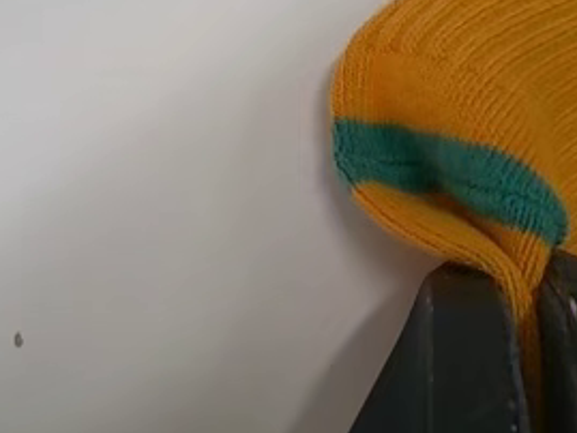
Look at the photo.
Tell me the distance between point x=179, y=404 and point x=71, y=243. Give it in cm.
approx. 2.3 cm
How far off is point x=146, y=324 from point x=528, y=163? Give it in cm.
approx. 4.7 cm
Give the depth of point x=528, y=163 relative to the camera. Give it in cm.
approx. 9.3 cm
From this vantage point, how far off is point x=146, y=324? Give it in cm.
approx. 10.0 cm
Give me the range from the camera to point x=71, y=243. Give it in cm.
approx. 10.4 cm
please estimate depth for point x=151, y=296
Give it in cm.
approx. 10.1 cm
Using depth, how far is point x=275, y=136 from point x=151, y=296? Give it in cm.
approx. 2.5 cm
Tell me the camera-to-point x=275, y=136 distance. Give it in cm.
approx. 11.0 cm
